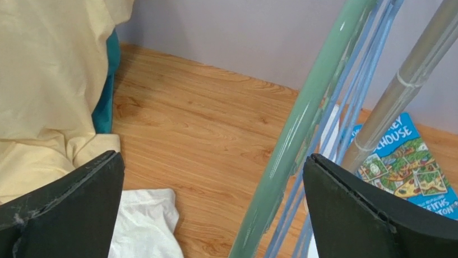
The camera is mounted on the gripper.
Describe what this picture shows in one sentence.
Two dark gripper jaws reach in above a wooden floor, with cream and white cloth on the left, several upright poles on the right, and a flat, colourful printed item on the floor behind them.
Depth to the metal pole @ column 442, row 25, please. (Unit: inches)
8.2 inches
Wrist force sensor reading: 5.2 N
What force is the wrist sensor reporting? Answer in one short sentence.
The wrist sensor reports a force of 5.2 N.
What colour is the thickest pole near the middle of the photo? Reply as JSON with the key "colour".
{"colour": "green"}
Which way is the metal pole @ column 442, row 25 from the fingertips, left or right, and how far? (Unit: inches)
5.2 inches right
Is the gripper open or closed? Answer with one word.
Open
